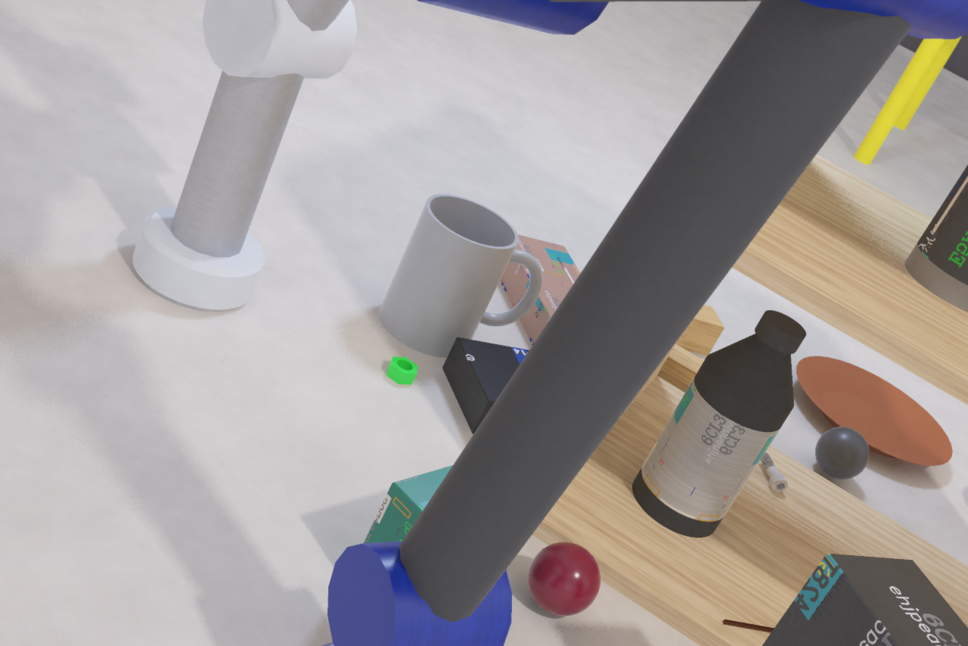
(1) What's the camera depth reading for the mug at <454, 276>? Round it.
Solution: about 92cm
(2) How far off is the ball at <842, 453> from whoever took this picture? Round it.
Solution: about 103cm
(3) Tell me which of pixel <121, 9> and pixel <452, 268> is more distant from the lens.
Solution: pixel <121, 9>
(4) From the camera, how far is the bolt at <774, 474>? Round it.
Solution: about 97cm
